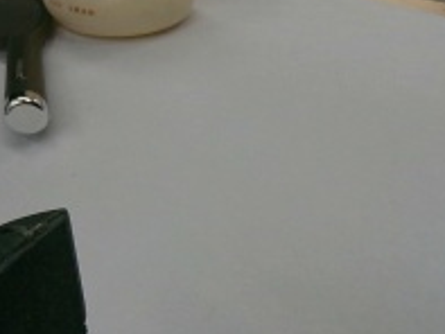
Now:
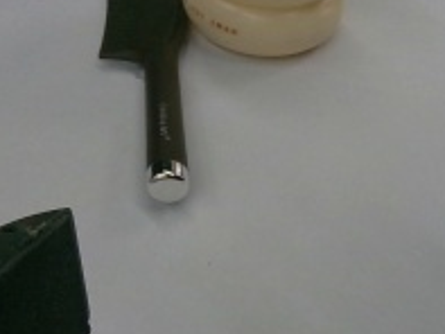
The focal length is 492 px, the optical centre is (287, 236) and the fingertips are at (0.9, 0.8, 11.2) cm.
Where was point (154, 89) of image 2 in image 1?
[12, 54]
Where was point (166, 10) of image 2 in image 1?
[27, 12]
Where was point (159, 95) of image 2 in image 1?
[16, 55]
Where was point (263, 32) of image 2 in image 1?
[119, 9]
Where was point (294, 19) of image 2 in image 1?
out of view
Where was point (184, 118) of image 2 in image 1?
[49, 83]
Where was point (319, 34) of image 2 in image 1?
[175, 11]
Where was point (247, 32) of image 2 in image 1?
[103, 11]
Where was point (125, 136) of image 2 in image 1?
out of view
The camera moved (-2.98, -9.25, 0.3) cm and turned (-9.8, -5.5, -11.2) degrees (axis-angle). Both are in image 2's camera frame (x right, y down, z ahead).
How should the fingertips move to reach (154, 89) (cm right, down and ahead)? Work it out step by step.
In image 1: (12, 54)
Lens distortion: small
With the camera's turn undone = (12, 54) rotated by (9.8, 5.5, 11.2) degrees = (99, -87)
Shift in y = -87 − 89 = -176 px
Pixels from centre = -87 − 236 = -323 px
Depth = (focal length × move down − pixels from centre × move ahead) ÷ shift = (492 × (-9.25) − (-323) × 0.3) ÷ (-176) = (-4551 − (-96.9)) ÷ (-176) = -4454.1 ÷ (-176) = 25.3 cm
Right of the camera = (x − centre x) × depth ÷ focal length = (154 − 287) × 25.3 ÷ 492 = -6.8 cm
Down from the camera = (y − centre y) × depth ÷ focal length = (89 − 236) × 25.3 ÷ 492 = -7.6 cm
Offset = (right, down, depth) − fingertips = (-6.8, -7.6, 25.3) − (0.9, 0.8, 11.2) = (-7.7, -8.4, 14.1) cm
Is that point where the fingertips would close? no
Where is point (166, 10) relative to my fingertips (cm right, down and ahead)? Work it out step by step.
In image 1: (27, 12)
Lens distortion: small
With the camera's turn undone = (27, 12) rotated by (9.8, 5.5, 11.2) degrees = (119, -133)
Shift in y = -133 − 10 = -143 px
Pixels from centre = -133 − 236 = -369 px
Depth = (focal length × move down − pixels from centre × move ahead) ÷ shift = (492 × (-9.25) − (-369) × 0.3) ÷ (-143) = (-4551 − (-110.7)) ÷ (-143) = -4440.3 ÷ (-143) = 31.1 cm
Right of the camera ≈ -7.7 cm
Down from the camera ≈ -14.4 cm
Offset = (right, down, depth) − fingertips = (-7.7, -14.4, 31.1) − (0.9, 0.8, 11.2) = (-8.6, -15.2, 19.9) cm
Is that point where the fingertips would close? no
